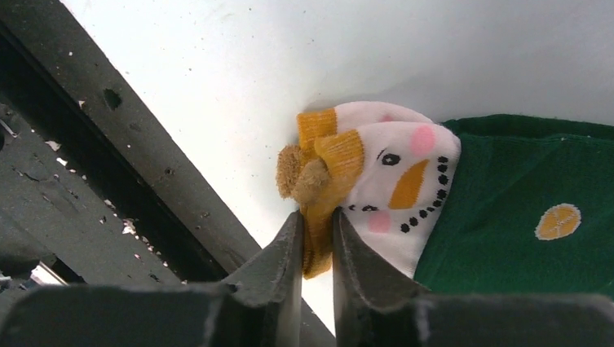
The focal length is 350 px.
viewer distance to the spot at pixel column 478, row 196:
14 centimetres
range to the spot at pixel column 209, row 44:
12 centimetres
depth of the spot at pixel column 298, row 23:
12 centimetres
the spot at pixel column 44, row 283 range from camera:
16 centimetres
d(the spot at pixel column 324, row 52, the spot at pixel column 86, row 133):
10 centimetres
